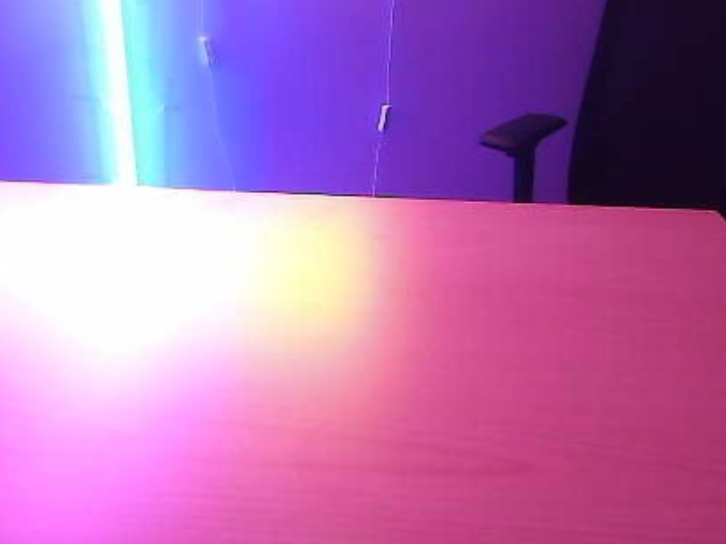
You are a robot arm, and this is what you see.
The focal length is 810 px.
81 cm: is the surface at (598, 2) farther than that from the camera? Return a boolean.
true
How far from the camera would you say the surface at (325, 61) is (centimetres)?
around 185.9 cm
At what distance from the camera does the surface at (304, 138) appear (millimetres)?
around 1932 mm
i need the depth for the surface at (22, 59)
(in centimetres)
around 186.8 cm
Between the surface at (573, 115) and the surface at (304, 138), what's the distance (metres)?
around 0.615 m
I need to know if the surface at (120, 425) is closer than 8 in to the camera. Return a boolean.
false
